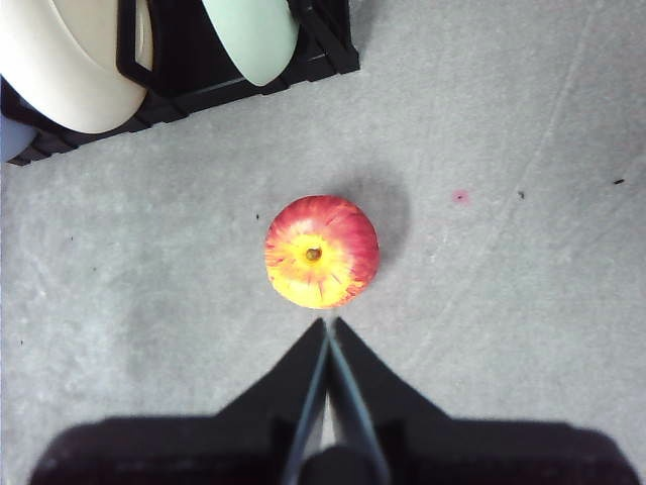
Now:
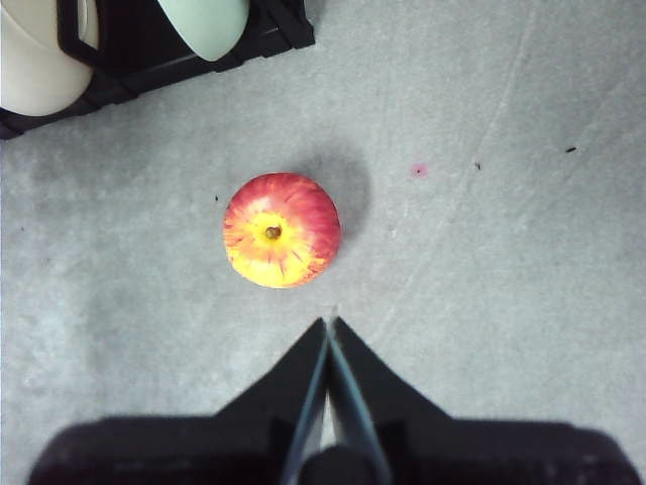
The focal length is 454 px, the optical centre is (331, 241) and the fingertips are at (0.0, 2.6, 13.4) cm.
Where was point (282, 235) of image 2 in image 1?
[323, 257]
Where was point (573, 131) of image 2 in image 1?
[622, 163]
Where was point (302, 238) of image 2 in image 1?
[342, 261]
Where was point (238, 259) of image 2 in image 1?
[278, 278]
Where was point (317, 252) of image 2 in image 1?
[356, 275]
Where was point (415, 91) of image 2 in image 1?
[458, 118]
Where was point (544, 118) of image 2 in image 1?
[591, 149]
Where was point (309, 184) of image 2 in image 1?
[350, 207]
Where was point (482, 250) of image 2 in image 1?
[524, 280]
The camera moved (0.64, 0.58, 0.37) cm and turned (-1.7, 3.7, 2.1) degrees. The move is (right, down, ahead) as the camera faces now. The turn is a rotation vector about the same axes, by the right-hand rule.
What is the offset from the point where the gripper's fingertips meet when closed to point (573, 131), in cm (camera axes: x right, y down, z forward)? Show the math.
In image 1: (622, 163)
Lens distortion: small, but the shift is too small to rely on once the turn is undone
Depth by eye ≈ 27.4 cm
Right of the camera ≈ 14.5 cm
Down from the camera ≈ -6.5 cm
From the fingertips = (right, down, depth) - fingertips = (14.5, -6.5, 27.4) - (0.0, 2.6, 13.4) = (14.5, -9.1, 14.0) cm
Is that point where the fingertips would close? no
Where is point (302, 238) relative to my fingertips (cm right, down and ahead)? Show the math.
In image 1: (342, 261)
Lens distortion: small
Without the rotation = (342, 261) rotated by (1.7, -3.7, -2.1) degrees = (313, 248)
Disparity in x = 313 - 302 = 11 px
Pixels from centre = 313 - 331 = -18 px
Depth = (focal length * move right - pixels from centre * move ahead) / disparity = (454 * 0.64 - (-18) * 0.37) / 11 = (290.56 - (-6.66)) / 11 = 297.22 / 11 = 27.0 cm
Right of the camera = (x - centre x) * depth / focal length = (302 - 331) * 27.0 / 454 = -1.7 cm
Down from the camera = (y - centre y) * depth / focal length = (238 - 241) * 27.0 / 454 = -0.2 cm
From the fingertips = (right, down, depth) - fingertips = (-1.7, -0.2, 27.0) - (0.0, 2.6, 13.4) = (-1.7, -2.8, 13.6) cm
Is that point where the fingertips would close? no
